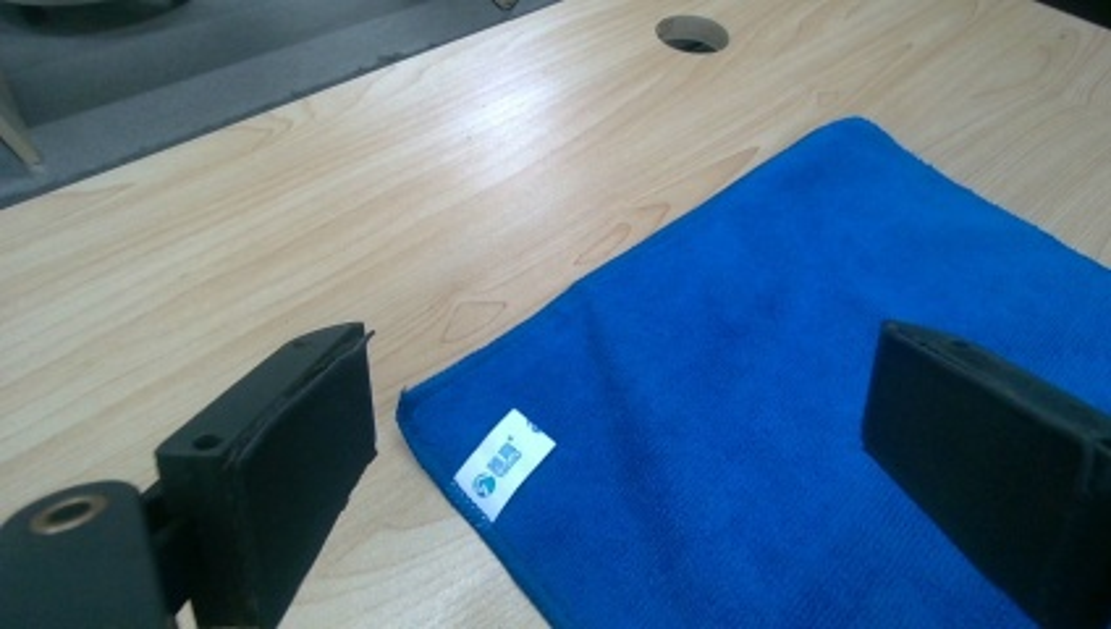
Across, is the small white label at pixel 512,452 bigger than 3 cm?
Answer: No
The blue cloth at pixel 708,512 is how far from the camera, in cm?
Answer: Approx. 19.2 cm
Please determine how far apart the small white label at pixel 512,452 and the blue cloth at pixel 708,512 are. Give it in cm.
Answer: Approx. 7.0 cm
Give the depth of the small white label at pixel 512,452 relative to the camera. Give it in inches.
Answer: Approx. 7.9 in
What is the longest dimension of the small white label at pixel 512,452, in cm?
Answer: Approx. 3.3 cm
